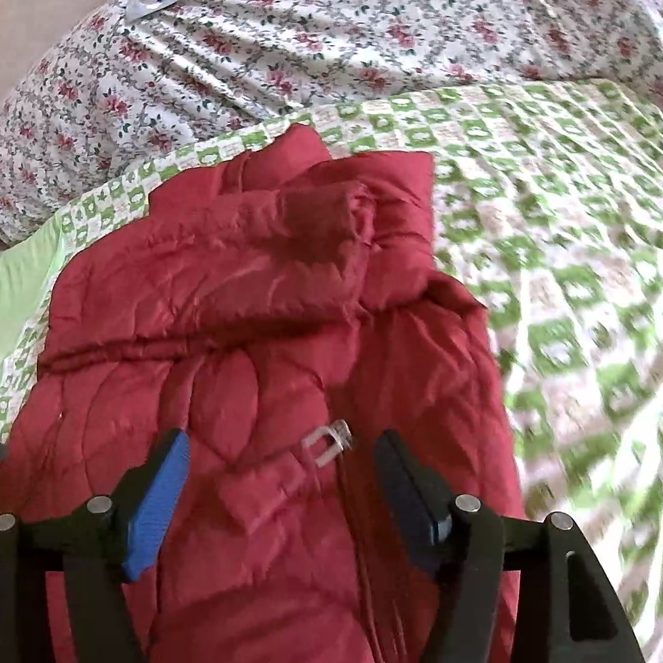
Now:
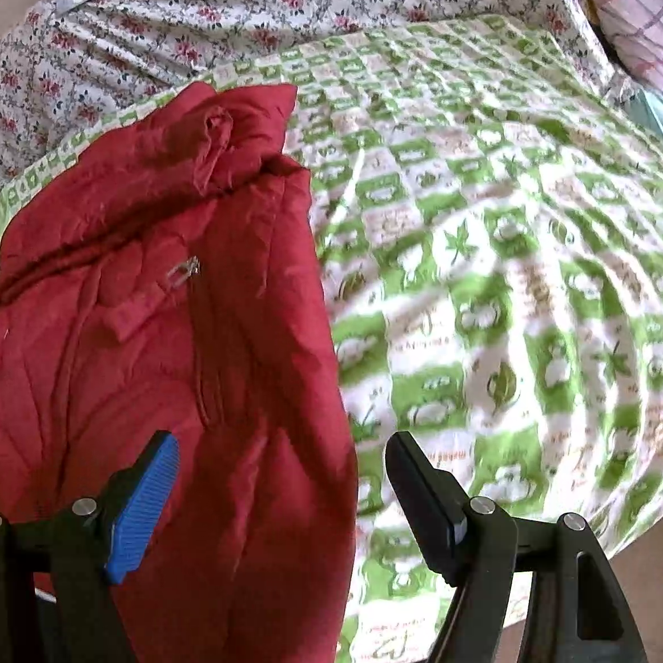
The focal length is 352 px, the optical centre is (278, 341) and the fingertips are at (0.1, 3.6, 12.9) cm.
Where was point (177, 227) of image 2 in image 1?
[309, 359]
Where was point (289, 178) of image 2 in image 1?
[468, 322]
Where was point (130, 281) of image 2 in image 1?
[243, 424]
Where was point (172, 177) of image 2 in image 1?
[308, 291]
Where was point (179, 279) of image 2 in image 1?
[324, 454]
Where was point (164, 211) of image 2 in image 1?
[287, 327]
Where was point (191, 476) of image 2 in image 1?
out of view
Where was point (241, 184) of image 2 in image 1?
[395, 308]
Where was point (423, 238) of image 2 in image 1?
[611, 443]
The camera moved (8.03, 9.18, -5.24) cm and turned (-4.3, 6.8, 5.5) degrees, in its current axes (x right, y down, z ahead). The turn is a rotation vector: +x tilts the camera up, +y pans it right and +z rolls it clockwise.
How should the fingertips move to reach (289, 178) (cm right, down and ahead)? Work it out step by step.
Same point in image 1: (468, 322)
Lens distortion: too large to triangulate
Estimated depth ≈ 25.0 cm
Right of the camera ≈ 0.8 cm
Down from the camera ≈ -12.6 cm
From the fingertips = (right, down, depth) − fingertips = (0.8, -12.6, 25.0) − (0.1, 3.6, 12.9) = (0.7, -16.2, 12.1) cm
Between the fingers? no
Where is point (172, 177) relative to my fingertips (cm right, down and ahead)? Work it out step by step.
Same point in image 1: (308, 291)
Lens distortion: too large to triangulate
Estimated depth ≈ 28.0 cm
Right of the camera ≈ -9.5 cm
Down from the camera ≈ -14.7 cm
From the fingertips = (right, down, depth) − fingertips = (-9.5, -14.7, 28.0) − (0.1, 3.6, 12.9) = (-9.6, -18.3, 15.1) cm
Between the fingers? no
